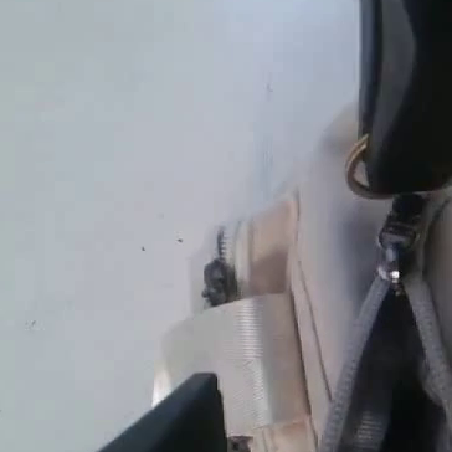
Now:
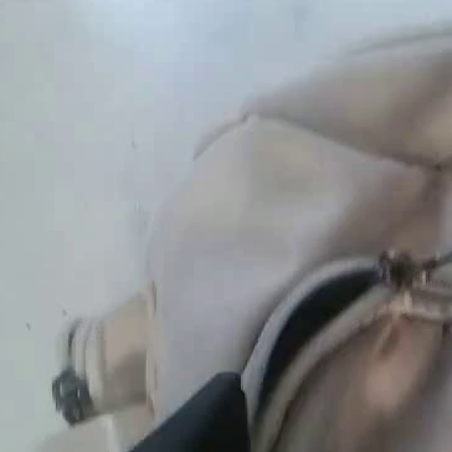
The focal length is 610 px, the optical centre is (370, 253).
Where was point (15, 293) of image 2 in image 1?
[133, 223]
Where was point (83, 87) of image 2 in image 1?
[220, 27]
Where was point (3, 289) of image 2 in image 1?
[121, 218]
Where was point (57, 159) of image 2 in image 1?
[187, 96]
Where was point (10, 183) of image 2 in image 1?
[139, 114]
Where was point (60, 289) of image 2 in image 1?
[177, 225]
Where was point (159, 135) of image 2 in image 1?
[291, 83]
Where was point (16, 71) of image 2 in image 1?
[156, 4]
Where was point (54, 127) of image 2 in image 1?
[187, 64]
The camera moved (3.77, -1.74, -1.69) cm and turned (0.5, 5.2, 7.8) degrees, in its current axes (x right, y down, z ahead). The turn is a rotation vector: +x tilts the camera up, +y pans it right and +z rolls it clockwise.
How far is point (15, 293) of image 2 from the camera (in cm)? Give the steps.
Same point in image 1: (133, 223)
Lens distortion: too large to triangulate
Estimated depth ~ 37.9 cm
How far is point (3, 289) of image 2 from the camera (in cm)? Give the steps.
Same point in image 1: (121, 218)
Lens distortion: too large to triangulate
Estimated depth ~ 38.1 cm
